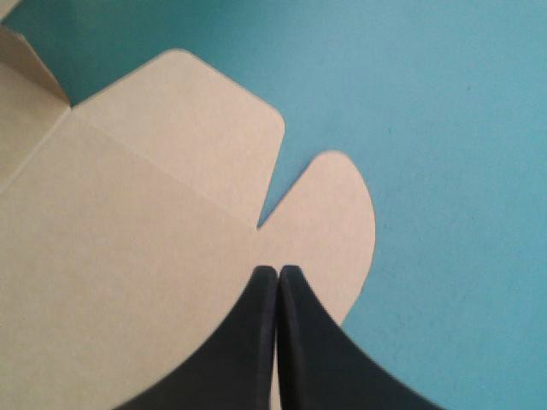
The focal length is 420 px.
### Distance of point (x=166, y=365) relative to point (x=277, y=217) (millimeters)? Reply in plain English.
Point (x=166, y=365) lies at a distance from point (x=277, y=217) of about 141 mm.

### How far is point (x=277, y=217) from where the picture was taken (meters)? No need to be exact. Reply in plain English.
The distance between the lens and point (x=277, y=217) is 0.35 m.

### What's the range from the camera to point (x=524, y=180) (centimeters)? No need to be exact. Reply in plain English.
The distance between the lens and point (x=524, y=180) is 38 cm.

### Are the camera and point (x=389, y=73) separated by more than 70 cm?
nope

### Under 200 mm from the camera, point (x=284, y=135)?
nope

